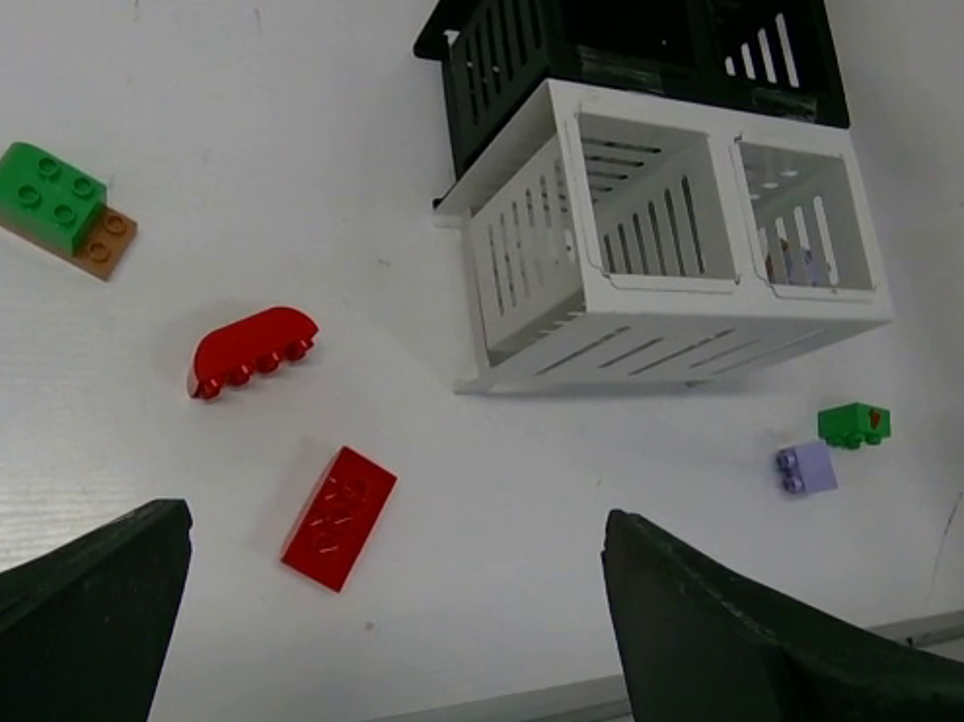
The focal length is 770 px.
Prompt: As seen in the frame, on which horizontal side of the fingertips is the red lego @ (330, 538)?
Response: left

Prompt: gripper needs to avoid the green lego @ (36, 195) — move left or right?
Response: right

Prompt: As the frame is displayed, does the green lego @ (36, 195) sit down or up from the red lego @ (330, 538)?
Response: up

